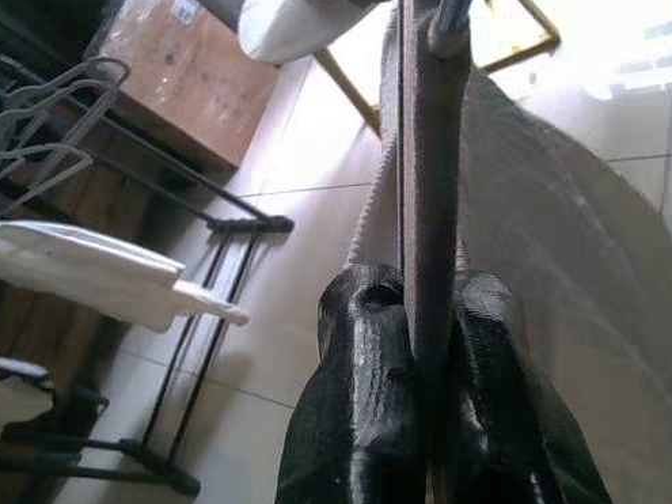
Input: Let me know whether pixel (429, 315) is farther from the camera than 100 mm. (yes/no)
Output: no
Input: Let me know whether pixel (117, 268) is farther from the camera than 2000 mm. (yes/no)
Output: no
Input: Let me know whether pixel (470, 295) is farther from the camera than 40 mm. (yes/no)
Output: yes
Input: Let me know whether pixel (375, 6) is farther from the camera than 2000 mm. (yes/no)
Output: no
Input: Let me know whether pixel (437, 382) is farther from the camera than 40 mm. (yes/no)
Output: yes
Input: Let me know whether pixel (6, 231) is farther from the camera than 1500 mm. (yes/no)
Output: no
